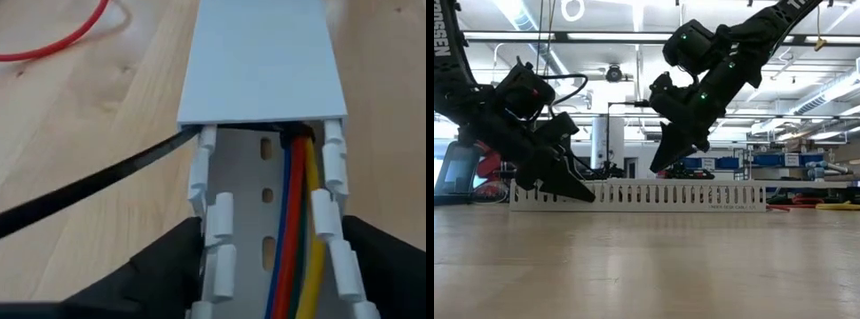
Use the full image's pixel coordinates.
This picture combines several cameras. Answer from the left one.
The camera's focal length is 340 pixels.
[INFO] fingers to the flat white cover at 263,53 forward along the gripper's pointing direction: 3.6 cm
